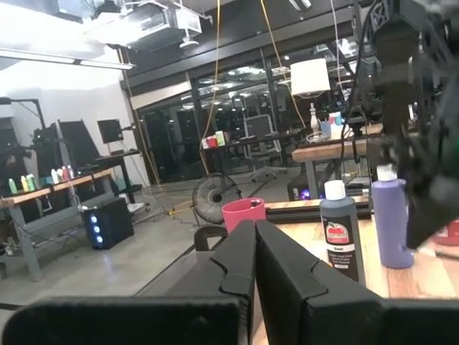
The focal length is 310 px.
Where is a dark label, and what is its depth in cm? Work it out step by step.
Location: (338, 224)
Endpoints: (327, 251), (355, 246)
Span in the image = √((355 − 327)² + (251 − 246)²) = 28 px
True span ≈ 3.9 cm
Depth = focal length × true span / span in the image = 310 × 3.9 / 28 = 43.2 cm
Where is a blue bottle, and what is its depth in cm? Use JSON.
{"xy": [386, 188], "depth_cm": 46.0}
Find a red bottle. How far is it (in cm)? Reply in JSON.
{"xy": [450, 236], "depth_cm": 51.0}
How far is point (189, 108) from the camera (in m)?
5.17
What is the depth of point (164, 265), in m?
2.72
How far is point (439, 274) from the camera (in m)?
0.45
